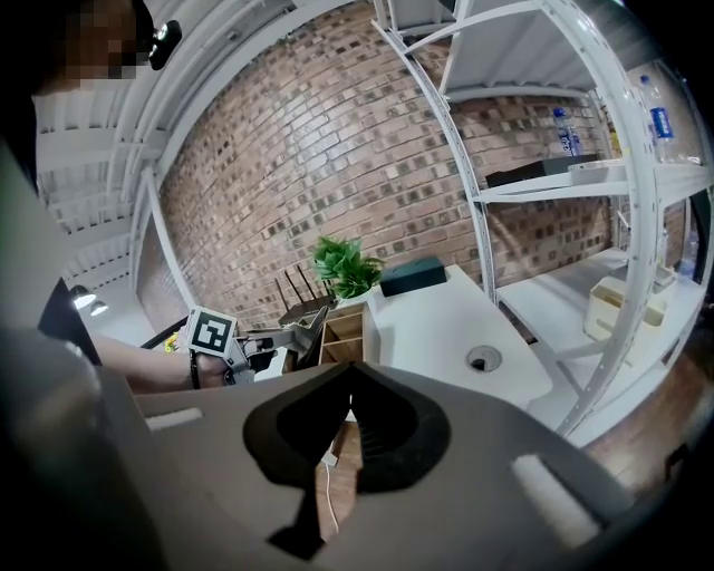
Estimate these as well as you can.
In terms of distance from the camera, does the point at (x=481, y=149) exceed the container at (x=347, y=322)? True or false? True
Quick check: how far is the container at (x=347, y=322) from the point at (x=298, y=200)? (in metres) Around 0.655 m.
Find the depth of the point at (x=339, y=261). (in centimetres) It's roughly 45.8 cm from the lens.
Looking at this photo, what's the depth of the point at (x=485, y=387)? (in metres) It's about 0.196 m away.
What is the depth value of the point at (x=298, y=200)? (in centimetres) Estimated at 73.5 cm.
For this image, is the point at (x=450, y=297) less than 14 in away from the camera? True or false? False
